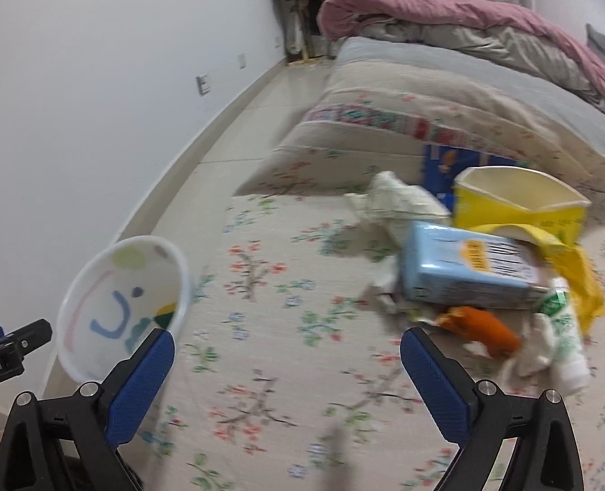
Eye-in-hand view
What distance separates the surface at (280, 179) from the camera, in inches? 11.3 in.
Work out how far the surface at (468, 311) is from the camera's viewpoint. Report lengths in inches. 5.9 in.
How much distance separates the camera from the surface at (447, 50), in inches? 24.3 in.
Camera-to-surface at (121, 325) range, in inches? 12.8 in.
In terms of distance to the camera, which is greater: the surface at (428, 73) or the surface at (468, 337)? The surface at (428, 73).
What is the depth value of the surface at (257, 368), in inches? 6.8 in.
